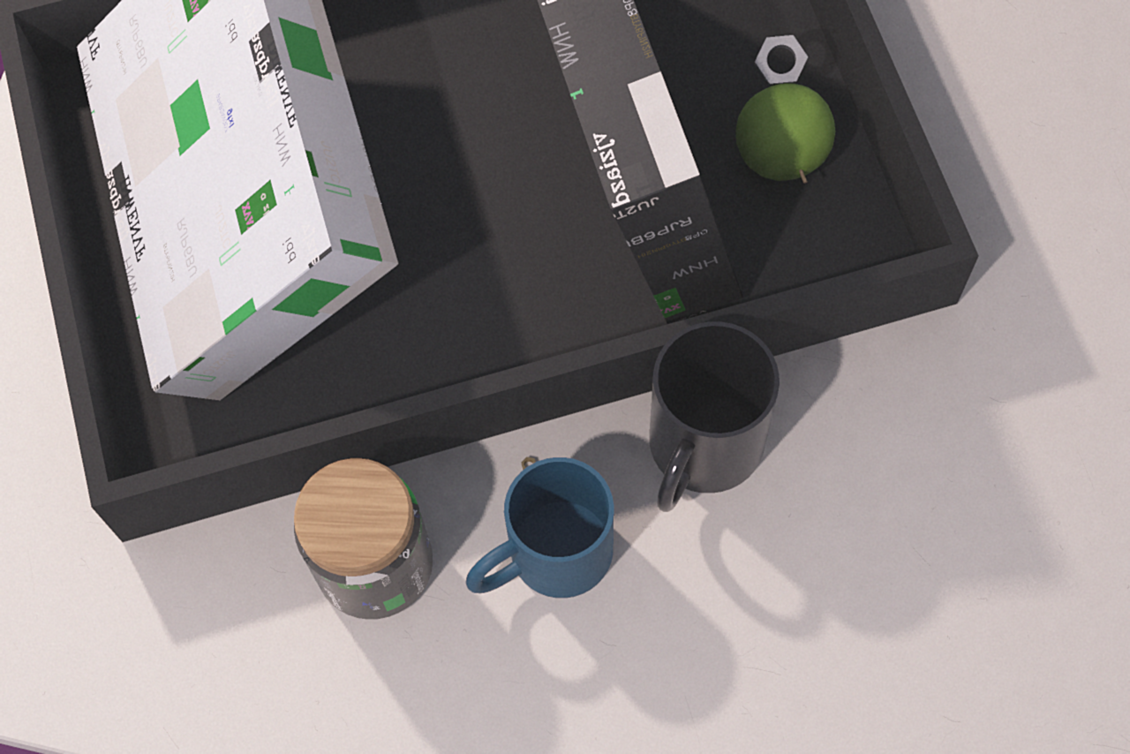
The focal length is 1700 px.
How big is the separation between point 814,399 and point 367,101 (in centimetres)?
40.1

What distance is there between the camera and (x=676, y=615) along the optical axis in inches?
43.90

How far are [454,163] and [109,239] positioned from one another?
0.26 metres

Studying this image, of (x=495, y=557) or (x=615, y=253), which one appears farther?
(x=615, y=253)

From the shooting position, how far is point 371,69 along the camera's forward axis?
128.1cm

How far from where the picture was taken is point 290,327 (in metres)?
1.11

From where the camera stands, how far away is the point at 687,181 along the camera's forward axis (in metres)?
1.00

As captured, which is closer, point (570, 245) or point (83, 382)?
point (83, 382)

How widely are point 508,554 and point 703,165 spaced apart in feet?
1.15

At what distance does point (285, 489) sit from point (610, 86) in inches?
13.74

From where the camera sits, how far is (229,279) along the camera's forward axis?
3.596ft

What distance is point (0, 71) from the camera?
6.841ft

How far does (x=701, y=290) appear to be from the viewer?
1.15m

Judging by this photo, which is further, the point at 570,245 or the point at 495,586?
the point at 570,245

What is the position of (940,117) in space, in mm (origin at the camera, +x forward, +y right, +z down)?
(1257, 278, -192)

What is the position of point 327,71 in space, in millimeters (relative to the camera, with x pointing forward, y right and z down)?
(1119, -157, -202)

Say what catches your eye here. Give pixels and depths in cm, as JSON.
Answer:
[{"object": "box", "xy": [231, 181], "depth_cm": 110.6}]

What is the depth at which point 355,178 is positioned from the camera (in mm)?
1085
